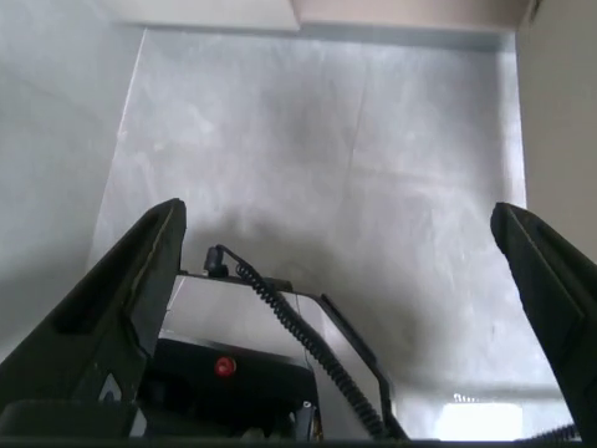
camera range to the spot at pixel (396, 314) (cm)	79
true distance the spot at pixel (229, 167) to the spot at pixel (309, 125) (cm)	21
distance between the spot at pixel (396, 314) and the spot at pixel (1, 332) (cm)	75
depth of the spot at pixel (61, 144) (cm)	81
the spot at pixel (1, 332) depth (from camera) (cm)	78
